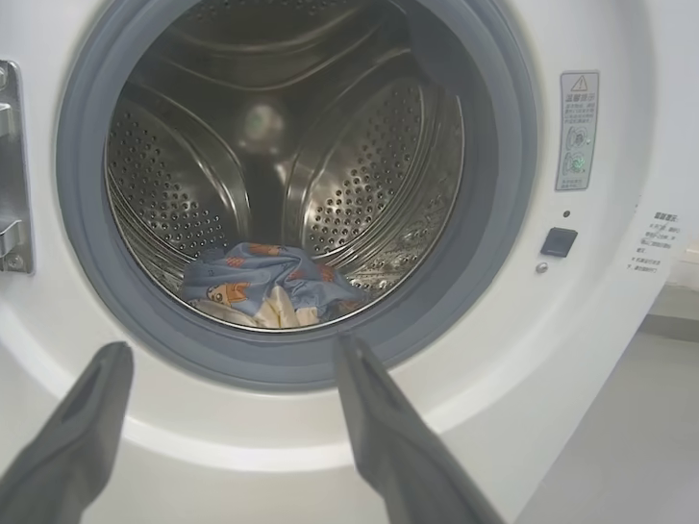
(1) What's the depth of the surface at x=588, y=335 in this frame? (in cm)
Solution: 41.5cm
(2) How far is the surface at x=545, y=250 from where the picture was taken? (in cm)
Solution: 39.0cm
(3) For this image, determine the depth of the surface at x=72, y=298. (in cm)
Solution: 30.9cm
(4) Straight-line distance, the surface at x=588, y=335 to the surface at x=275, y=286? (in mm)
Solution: 279mm
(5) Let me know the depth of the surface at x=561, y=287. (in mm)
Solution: 408mm
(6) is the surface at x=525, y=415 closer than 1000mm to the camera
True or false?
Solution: true
